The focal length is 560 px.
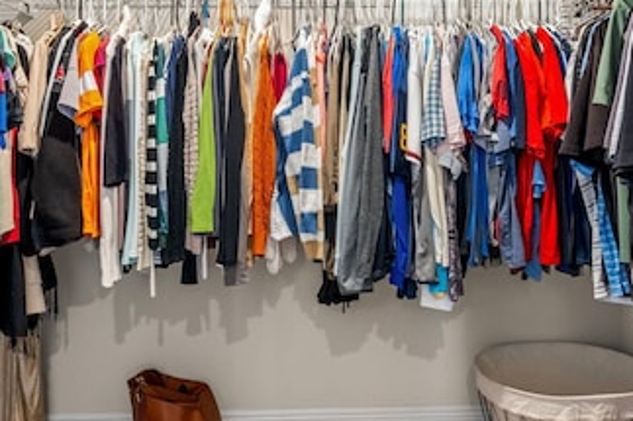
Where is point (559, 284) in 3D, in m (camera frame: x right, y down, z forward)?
(1.06, 0.31, 2.55)

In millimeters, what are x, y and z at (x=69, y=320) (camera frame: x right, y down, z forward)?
(-1061, 457, 2489)

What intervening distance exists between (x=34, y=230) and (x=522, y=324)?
2000 mm

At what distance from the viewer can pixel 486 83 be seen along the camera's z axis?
6.02 ft

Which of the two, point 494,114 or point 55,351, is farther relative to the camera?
point 55,351

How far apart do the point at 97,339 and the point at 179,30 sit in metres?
1.37

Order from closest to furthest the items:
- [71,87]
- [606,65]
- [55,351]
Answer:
1. [606,65]
2. [71,87]
3. [55,351]

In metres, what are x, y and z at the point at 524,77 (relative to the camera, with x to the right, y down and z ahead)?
(0.68, -0.44, 1.82)

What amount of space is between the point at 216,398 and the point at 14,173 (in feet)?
4.28

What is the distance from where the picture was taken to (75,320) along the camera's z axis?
2.49 metres

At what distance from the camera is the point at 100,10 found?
7.31 feet

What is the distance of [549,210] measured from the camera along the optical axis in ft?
6.21

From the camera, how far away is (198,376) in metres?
2.55

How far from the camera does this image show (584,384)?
250cm

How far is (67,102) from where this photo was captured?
1.79 m

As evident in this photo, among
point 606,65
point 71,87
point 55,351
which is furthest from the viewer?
point 55,351

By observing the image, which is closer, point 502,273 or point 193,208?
point 193,208

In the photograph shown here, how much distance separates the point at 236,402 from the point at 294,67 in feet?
4.88

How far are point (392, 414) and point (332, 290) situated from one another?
2.66 ft

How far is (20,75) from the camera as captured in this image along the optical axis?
1.79 metres

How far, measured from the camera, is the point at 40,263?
2.05 metres

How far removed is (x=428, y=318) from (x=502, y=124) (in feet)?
3.43

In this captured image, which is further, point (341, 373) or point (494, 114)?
point (341, 373)
